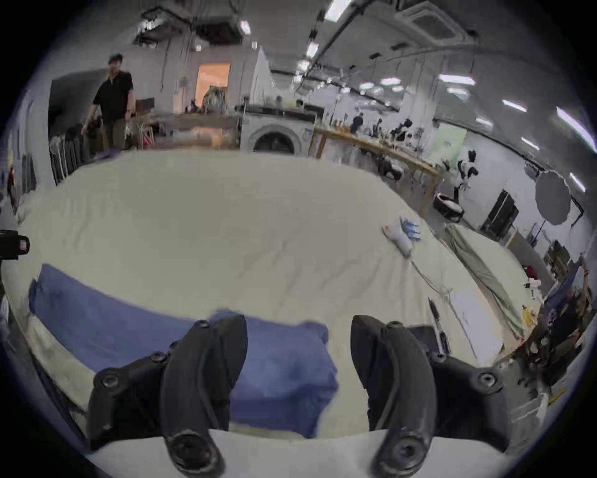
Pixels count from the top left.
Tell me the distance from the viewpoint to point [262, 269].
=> Point [262, 269] sits about 32.1 cm away.
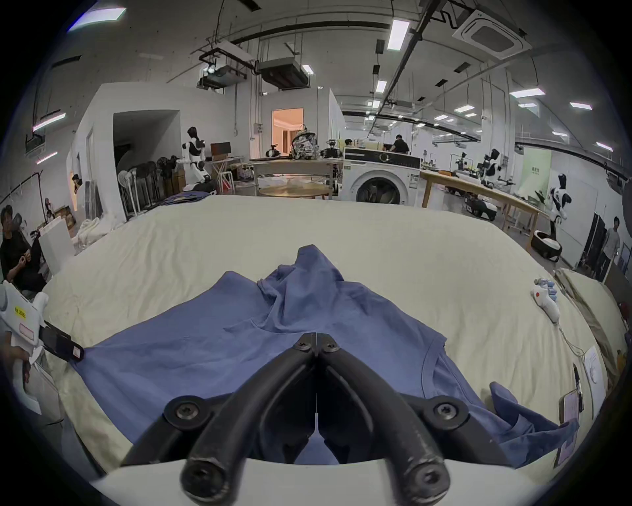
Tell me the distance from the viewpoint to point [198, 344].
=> Point [198, 344] sits about 22.3 cm away.
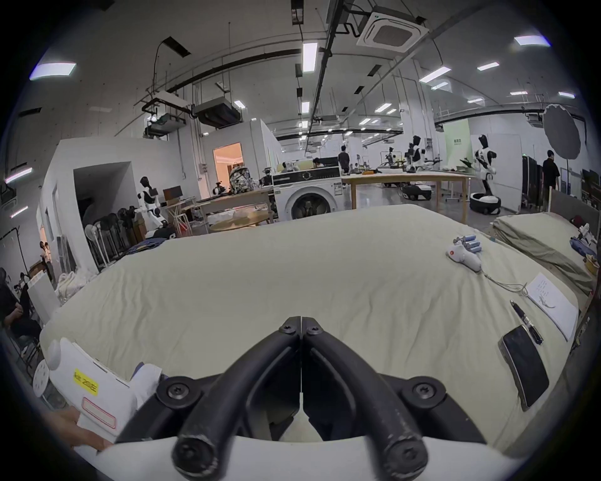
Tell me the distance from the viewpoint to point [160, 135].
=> Point [160, 135] sits about 422.9 cm away.
